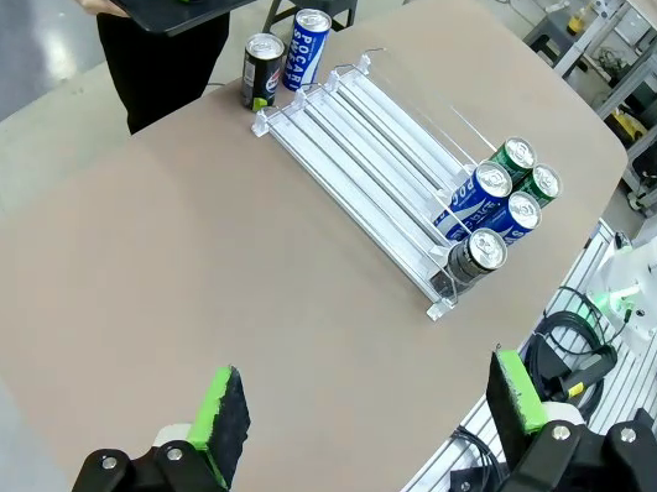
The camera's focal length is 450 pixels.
1. Need the camera-distance difference: the spot at (311, 109) minus the spot at (36, 283). (Unit: inches)
About 7.5 inches.
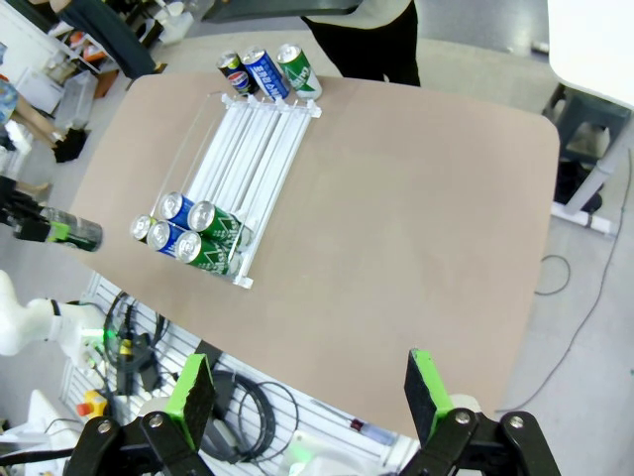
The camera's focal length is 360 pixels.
2. Need the camera-distance difference: the spot at (130, 133) minus the spot at (233, 221). (Unit: inches)
About 12.4 inches.
